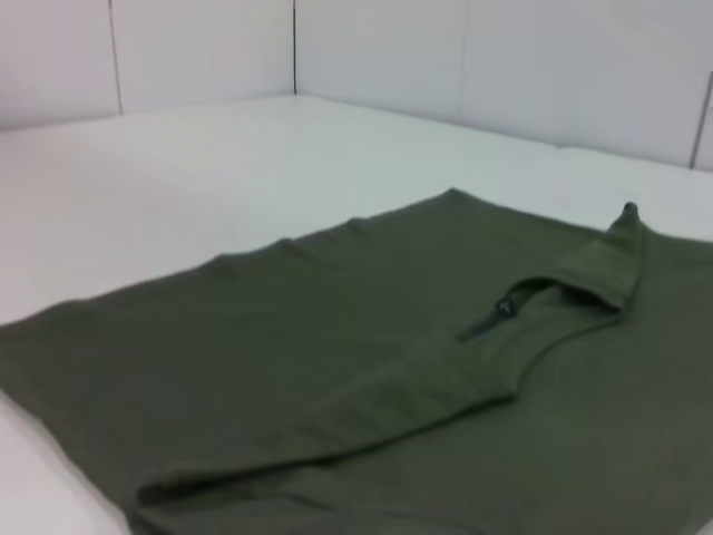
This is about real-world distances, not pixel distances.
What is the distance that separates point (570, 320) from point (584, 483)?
0.171 m

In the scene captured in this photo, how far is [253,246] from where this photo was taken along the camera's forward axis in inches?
24.21

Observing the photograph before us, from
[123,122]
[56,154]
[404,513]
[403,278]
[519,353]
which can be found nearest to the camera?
[404,513]

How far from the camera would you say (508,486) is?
1.095ft

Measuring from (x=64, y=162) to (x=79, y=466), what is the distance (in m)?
0.621

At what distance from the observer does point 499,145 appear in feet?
3.360

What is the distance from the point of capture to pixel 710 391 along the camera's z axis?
1.364ft

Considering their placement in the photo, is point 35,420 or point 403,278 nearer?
point 35,420

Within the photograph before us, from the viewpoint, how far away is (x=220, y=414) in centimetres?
37.8

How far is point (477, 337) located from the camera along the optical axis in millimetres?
468

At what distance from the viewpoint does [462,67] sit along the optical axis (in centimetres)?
111.9

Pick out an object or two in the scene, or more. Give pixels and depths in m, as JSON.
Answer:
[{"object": "shirt", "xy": [335, 333], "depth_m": 0.467}, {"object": "label", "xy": [505, 308], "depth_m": 0.503}]

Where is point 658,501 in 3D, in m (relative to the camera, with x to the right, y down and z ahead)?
(0.149, 0.110, 0.330)

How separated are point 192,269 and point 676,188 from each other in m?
0.592

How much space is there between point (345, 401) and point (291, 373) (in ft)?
0.147

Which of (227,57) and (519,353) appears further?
(227,57)

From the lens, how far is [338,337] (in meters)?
0.462

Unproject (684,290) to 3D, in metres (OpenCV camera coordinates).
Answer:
(0.265, 0.015, 0.542)
